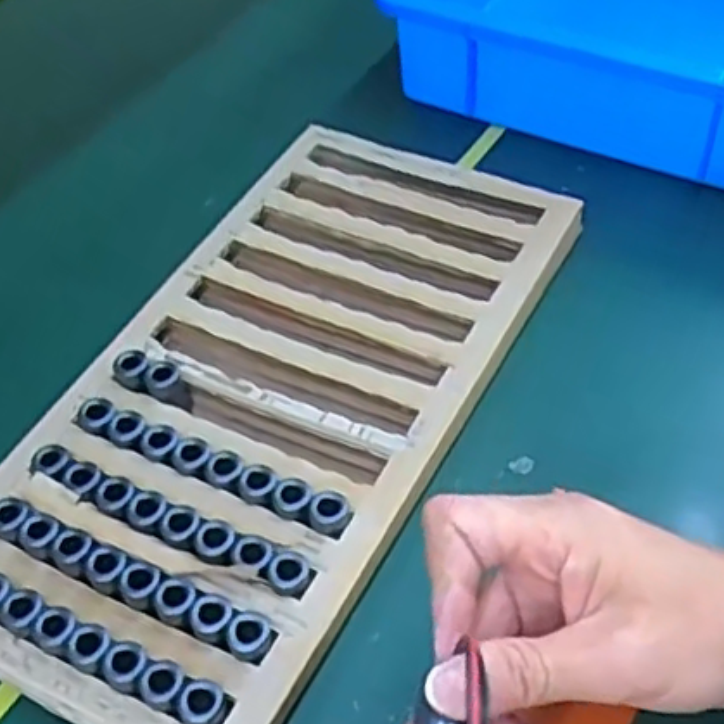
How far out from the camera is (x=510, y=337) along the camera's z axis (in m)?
0.471

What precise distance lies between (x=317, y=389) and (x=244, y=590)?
0.386 feet

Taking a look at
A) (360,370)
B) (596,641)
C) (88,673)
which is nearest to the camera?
(596,641)

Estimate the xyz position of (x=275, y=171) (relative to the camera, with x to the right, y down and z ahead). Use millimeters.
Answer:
(-49, -108, 560)

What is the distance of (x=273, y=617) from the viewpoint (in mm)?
379

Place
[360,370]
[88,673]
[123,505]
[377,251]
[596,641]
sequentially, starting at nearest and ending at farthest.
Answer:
[596,641], [88,673], [123,505], [360,370], [377,251]

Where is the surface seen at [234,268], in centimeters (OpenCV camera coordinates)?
(-6.7, -4.8, 50.9)

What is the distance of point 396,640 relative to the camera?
395mm

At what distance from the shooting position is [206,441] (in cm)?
42.9

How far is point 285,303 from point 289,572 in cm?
15.9

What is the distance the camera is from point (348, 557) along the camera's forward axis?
393 millimetres

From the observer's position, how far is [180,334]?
49.3cm

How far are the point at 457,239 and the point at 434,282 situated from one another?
3.4 centimetres

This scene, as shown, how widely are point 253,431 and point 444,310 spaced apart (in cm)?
11.4

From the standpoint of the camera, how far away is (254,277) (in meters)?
0.505

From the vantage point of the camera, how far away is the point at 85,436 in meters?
0.438

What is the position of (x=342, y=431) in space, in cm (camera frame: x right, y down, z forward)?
(-0.9, 3.2, 44.5)

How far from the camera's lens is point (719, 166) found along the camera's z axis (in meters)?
0.547

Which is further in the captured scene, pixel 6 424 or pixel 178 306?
pixel 178 306

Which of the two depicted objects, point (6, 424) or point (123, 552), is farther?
point (6, 424)

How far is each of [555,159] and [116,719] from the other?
1.339ft

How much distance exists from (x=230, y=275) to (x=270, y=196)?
0.200 feet

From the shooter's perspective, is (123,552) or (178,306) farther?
(178,306)
